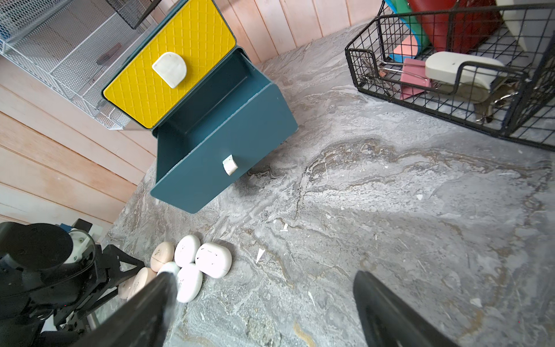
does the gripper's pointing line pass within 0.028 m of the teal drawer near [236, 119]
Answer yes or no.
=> No
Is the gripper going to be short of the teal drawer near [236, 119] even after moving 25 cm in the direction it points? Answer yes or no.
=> No
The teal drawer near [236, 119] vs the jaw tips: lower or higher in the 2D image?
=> Higher
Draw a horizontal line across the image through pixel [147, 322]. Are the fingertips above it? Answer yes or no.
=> Yes
